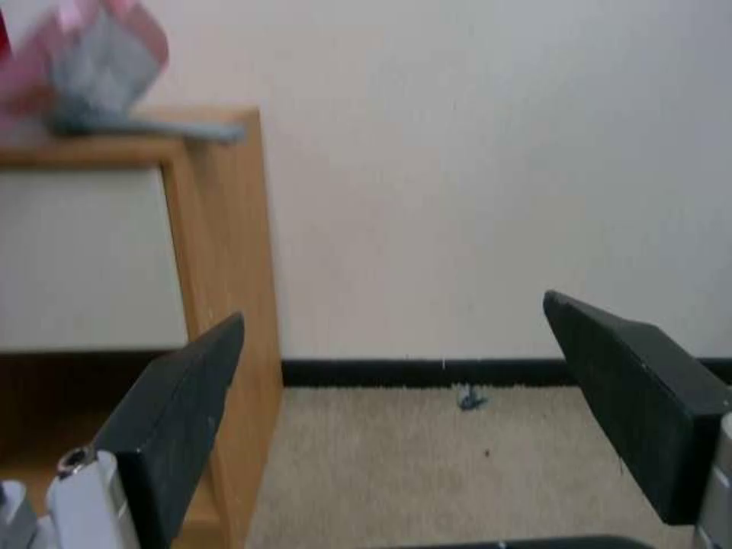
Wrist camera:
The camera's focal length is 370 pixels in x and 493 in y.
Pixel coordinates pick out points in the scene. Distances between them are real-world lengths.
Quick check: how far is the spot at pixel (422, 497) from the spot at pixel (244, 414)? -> About 32.7 centimetres
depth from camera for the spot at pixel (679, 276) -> About 78.8 centimetres
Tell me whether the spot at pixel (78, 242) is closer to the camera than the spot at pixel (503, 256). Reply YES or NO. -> YES
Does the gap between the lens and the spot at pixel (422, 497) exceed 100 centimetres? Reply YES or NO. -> NO
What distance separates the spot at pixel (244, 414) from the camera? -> About 57.5 centimetres
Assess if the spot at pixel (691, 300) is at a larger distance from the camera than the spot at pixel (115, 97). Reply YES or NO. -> YES
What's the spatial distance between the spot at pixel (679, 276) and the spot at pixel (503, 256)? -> About 39.3 centimetres
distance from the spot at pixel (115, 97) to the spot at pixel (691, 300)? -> About 108.6 centimetres
